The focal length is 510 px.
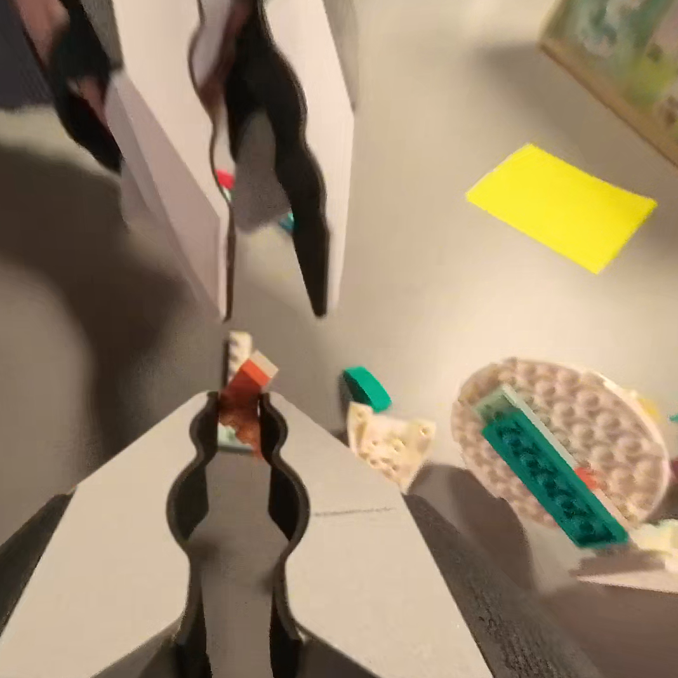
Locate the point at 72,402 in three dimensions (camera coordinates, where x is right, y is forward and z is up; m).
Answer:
(-0.101, 0.176, -0.024)

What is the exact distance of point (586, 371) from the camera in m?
0.155

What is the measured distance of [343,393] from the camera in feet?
0.690

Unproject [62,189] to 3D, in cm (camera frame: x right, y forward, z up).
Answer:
(-13.9, 25.1, 7.1)

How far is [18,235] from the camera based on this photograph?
0.224m

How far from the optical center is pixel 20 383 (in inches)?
6.91

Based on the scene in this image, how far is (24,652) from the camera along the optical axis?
54 mm

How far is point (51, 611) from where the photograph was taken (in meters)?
0.060

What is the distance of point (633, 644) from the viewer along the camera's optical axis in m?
0.170

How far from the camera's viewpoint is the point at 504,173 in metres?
0.344

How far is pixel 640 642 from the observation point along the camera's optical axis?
171mm
